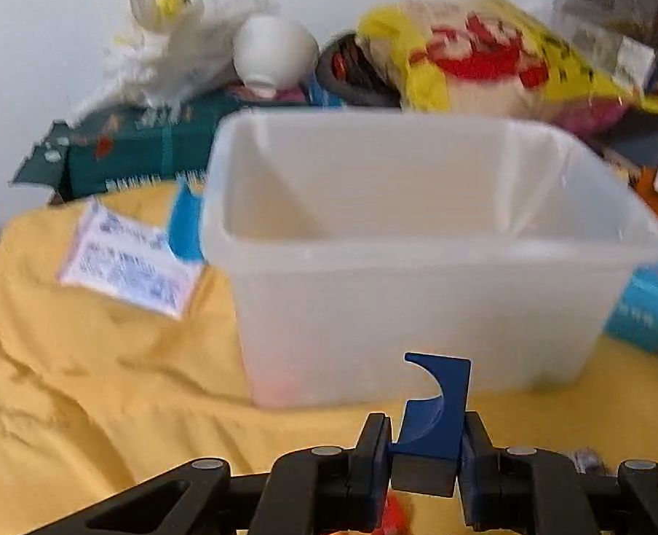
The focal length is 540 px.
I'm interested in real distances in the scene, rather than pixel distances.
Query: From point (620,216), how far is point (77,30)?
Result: ~62.6 cm
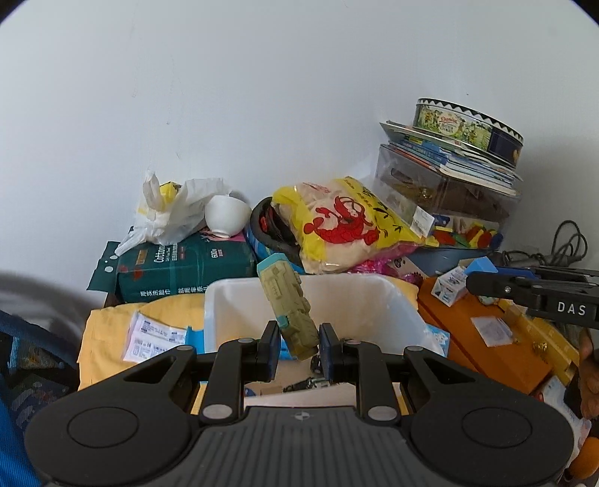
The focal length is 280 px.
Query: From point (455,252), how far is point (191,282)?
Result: ~52.8 cm
